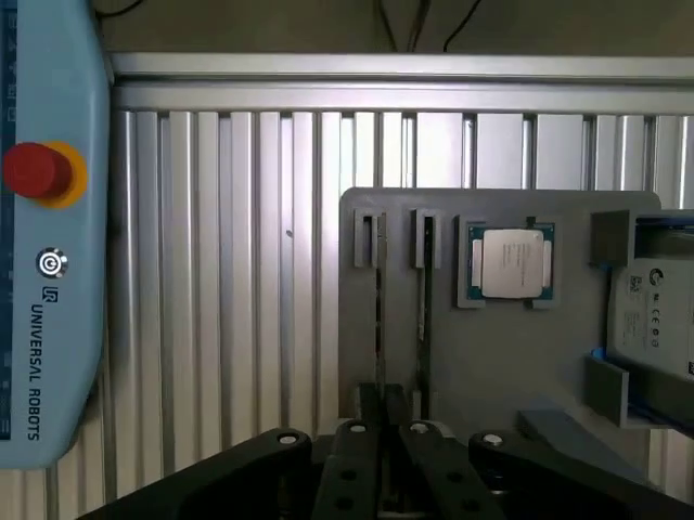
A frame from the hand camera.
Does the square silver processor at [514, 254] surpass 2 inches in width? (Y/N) N
